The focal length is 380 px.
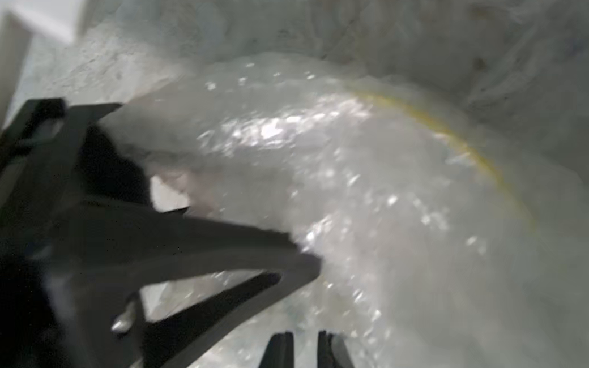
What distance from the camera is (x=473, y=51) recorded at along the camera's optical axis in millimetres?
134

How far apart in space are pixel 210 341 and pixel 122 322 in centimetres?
3.4

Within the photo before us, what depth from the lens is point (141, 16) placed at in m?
0.234

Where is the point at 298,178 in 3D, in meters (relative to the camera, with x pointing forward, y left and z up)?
(0.128, -0.001, 0.002)

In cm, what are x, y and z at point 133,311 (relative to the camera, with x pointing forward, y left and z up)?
(11.5, 4.7, -3.4)

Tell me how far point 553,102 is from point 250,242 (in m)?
0.108

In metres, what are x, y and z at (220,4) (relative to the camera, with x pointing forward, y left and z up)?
(0.195, 0.040, 0.090)

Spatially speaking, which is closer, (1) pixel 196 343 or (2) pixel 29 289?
(2) pixel 29 289

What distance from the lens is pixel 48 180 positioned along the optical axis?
0.337 feet

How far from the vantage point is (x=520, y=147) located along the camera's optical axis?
0.433ft

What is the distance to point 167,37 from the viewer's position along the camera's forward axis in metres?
0.223

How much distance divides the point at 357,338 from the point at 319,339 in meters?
0.059

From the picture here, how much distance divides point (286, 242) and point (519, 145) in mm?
86

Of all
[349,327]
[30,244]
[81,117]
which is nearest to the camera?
[30,244]

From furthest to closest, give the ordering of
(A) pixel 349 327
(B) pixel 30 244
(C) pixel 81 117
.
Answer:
(A) pixel 349 327 → (C) pixel 81 117 → (B) pixel 30 244

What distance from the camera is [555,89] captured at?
4.85 inches

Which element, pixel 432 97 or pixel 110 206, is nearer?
pixel 110 206

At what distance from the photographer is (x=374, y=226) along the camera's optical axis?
13.2cm

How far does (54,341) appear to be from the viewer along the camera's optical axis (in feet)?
0.328

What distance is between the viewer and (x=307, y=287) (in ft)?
0.496

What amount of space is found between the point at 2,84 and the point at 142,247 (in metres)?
0.050
